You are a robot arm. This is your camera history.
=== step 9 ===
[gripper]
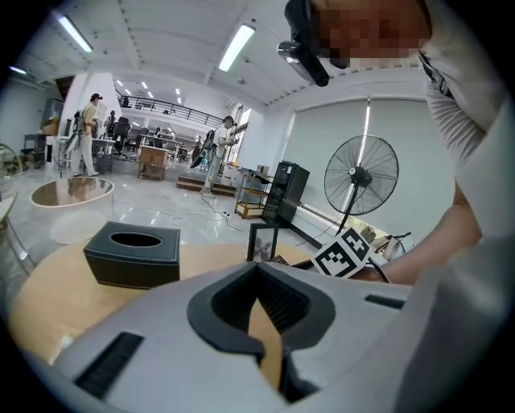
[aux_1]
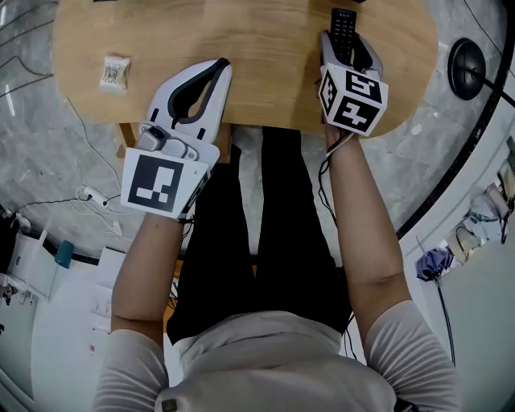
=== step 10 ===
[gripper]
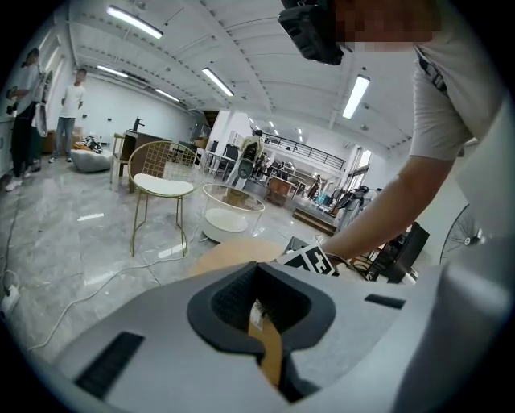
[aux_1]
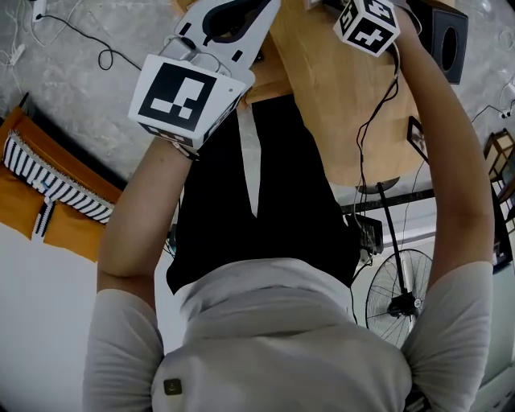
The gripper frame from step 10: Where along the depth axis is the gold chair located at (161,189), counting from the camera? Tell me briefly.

Looks like 66 centimetres.

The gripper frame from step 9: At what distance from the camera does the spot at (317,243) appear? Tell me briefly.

I'd say 178 centimetres.

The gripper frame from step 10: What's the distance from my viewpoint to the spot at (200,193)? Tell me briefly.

Maybe 220 centimetres.

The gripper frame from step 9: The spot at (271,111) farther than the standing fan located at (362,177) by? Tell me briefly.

Roughly 231 centimetres farther from the camera.

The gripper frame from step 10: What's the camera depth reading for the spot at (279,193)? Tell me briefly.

Looks like 371 centimetres.

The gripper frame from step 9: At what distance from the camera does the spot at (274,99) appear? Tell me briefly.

Roughly 294 centimetres.

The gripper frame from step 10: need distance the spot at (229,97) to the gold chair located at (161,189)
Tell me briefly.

Around 486 centimetres, point to point.

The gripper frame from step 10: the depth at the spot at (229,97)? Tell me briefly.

Close to 362 centimetres.

